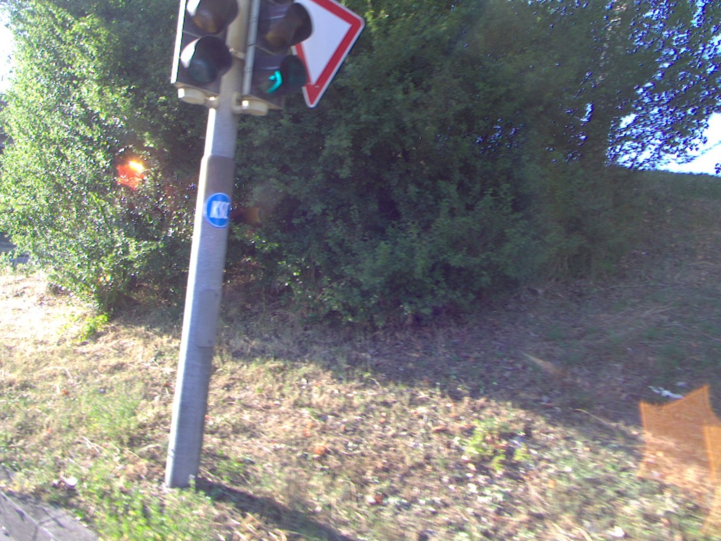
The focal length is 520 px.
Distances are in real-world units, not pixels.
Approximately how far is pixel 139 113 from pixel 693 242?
755 centimetres

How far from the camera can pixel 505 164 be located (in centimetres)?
592

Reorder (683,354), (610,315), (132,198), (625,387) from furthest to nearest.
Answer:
(132,198) → (610,315) → (683,354) → (625,387)

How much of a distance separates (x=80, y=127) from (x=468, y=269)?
4885mm

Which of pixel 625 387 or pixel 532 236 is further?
pixel 532 236

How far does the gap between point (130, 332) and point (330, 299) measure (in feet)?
8.40

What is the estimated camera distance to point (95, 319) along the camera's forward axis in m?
6.27

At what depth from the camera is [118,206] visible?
22.9ft

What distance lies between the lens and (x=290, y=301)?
6.27m

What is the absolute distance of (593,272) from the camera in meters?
6.64

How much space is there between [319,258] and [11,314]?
5.08 m

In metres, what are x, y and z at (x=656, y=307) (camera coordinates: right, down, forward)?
(3.16, 0.38, 5.78)

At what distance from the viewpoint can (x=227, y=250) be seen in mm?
3103

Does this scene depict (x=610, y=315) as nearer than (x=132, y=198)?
Yes

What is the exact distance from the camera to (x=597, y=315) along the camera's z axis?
562 cm

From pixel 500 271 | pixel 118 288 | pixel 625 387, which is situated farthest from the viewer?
pixel 118 288

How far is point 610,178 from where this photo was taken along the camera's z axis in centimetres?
680

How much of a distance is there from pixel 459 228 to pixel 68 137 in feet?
16.6

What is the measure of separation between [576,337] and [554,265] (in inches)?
65.8

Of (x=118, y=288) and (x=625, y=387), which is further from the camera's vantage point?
(x=118, y=288)

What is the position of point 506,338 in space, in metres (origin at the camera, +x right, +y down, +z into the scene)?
(1.42, 0.64, 5.18)

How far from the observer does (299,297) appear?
5.73m

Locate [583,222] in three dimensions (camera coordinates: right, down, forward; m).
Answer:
(2.79, -0.58, 6.73)
